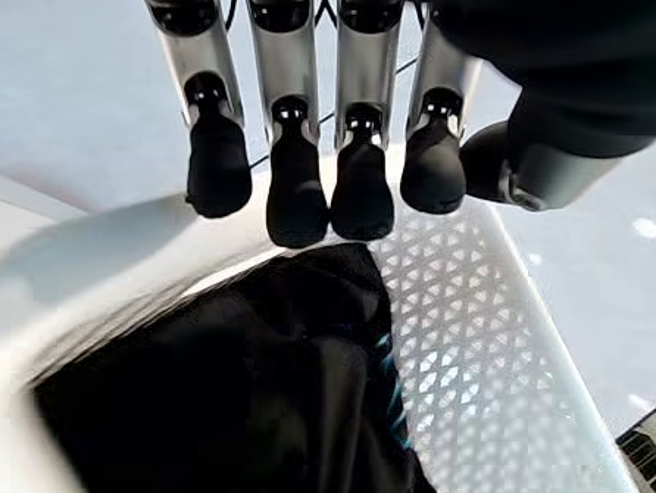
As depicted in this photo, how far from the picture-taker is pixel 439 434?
0.287 metres

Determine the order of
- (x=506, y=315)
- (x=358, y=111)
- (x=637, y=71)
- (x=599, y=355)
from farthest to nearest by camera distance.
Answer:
1. (x=599, y=355)
2. (x=506, y=315)
3. (x=358, y=111)
4. (x=637, y=71)

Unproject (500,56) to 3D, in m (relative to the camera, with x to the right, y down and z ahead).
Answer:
(0.025, -0.028, 0.065)

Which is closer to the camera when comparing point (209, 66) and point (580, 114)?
point (580, 114)

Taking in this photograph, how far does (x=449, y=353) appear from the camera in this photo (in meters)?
0.288

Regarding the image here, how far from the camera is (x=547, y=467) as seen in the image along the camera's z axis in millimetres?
274

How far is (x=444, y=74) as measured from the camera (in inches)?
3.92

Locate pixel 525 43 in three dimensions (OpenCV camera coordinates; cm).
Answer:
(2.6, -2.7, 5.9)

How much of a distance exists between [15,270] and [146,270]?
0.055m

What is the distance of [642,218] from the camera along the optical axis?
2.260 feet

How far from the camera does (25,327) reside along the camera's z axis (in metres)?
0.194

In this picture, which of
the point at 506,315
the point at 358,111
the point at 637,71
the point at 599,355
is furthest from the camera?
the point at 599,355

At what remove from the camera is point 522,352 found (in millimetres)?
272

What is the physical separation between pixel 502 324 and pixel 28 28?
79.7cm

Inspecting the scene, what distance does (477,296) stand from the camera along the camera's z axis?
0.277 metres

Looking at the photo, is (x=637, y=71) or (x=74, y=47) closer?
(x=637, y=71)

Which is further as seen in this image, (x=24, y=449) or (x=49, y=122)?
(x=49, y=122)

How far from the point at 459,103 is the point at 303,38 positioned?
0.040 meters

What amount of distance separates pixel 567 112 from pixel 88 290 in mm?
192

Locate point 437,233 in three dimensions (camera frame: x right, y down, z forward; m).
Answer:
(0.068, -0.008, 0.280)

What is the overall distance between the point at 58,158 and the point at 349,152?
68.8 cm

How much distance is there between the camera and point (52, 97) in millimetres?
689

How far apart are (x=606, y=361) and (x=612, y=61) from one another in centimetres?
73.0
